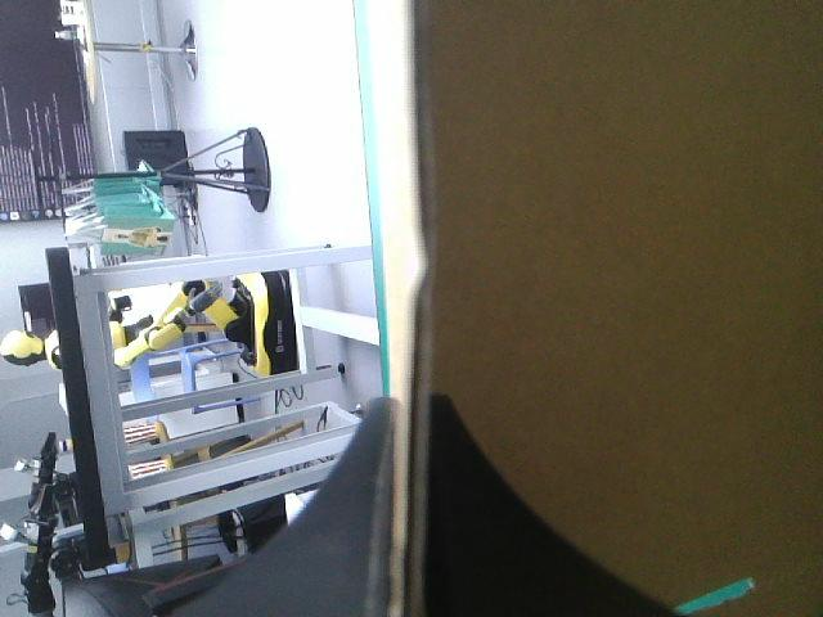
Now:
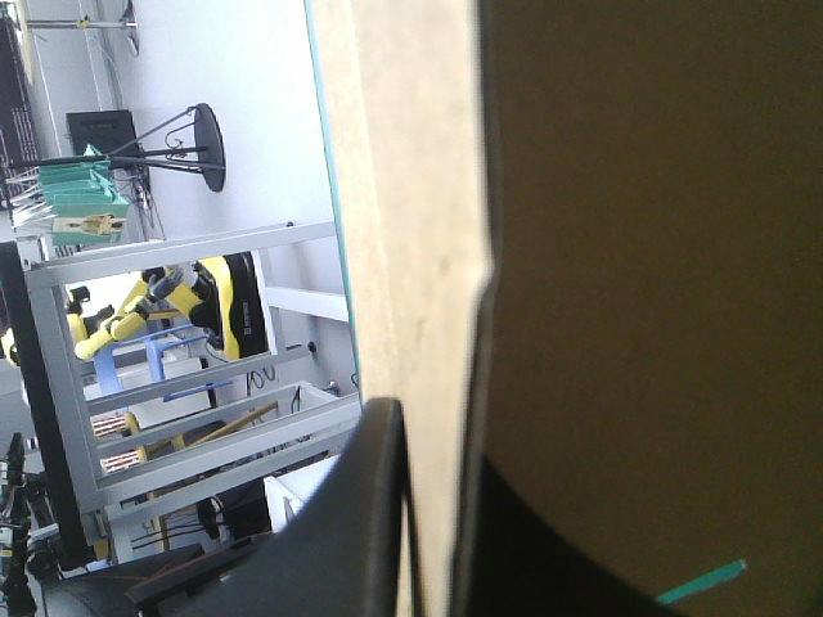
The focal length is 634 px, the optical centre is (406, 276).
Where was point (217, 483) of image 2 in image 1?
[239, 497]
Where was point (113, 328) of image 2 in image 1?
[151, 337]
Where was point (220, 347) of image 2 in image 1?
[252, 363]
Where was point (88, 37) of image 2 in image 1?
[149, 61]
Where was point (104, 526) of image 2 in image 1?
[127, 529]
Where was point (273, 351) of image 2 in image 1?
[303, 370]
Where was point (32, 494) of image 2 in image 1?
[61, 493]
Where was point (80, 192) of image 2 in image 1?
[130, 205]
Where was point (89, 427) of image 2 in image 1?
[121, 431]
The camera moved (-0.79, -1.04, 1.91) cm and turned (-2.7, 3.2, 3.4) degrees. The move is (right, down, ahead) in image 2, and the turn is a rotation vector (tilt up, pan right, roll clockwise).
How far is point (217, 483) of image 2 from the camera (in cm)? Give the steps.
Same point in image 1: (239, 497)
Lens distortion: small
Without the rotation = (239, 497) rotated by (2.7, -3.2, -3.4) degrees = (216, 478)
Disparity in y = 478 - 483 = -5 px, too small to triangulate
Estimated depth: about 172.2 cm
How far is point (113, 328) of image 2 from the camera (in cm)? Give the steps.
Same point in image 1: (151, 337)
Lens distortion: small
Without the rotation = (151, 337) rotated by (2.7, -3.2, -3.4) degrees = (113, 324)
Disparity in y = 324 - 328 = -4 px, too small to triangulate
Estimated depth: about 304.4 cm
